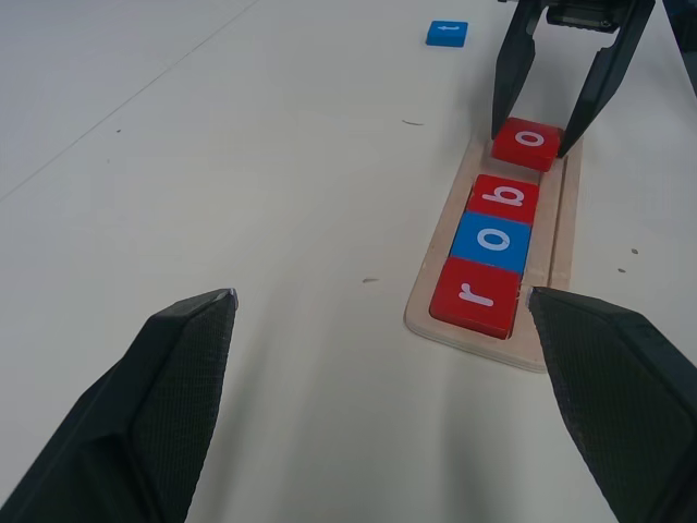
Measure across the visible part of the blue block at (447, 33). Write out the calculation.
Real span: about 3.0 cm
Endpoints: (427, 33), (466, 34)
Apparent span = sqrt((466 - 427)^2 + (34 - 33)^2) = 39 px
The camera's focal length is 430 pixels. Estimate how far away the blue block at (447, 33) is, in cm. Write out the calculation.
Distance from the camera = focal length * real span / apparent span = 430 * 3.0 / 39 = 33.1 cm
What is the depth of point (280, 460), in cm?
14.3
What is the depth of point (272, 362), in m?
0.166
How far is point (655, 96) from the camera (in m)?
0.274
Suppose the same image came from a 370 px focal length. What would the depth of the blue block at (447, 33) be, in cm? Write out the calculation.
Distance from the camera = focal length * real span / apparent span = 370 * 3.0 / 39 = 28.5 cm
